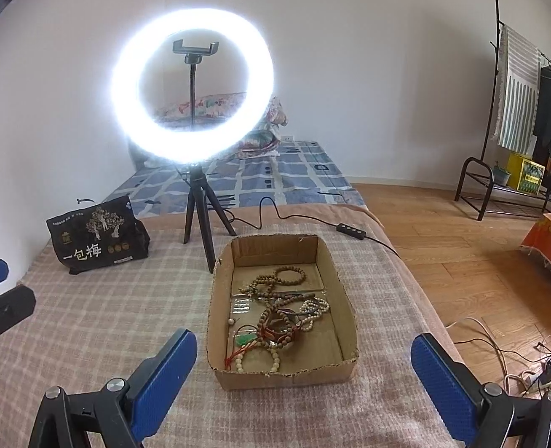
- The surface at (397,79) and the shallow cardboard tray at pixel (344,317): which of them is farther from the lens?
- the surface at (397,79)
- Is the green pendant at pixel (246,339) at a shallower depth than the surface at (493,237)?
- yes
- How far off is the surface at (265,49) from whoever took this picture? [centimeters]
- roughly 34.3 cm
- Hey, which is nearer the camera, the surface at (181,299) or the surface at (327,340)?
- the surface at (327,340)
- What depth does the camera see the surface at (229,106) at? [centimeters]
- roughly 111.0 cm
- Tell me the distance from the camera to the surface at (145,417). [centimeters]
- roughly 5.7 cm
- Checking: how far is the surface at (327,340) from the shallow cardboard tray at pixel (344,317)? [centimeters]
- roughly 4.2 cm
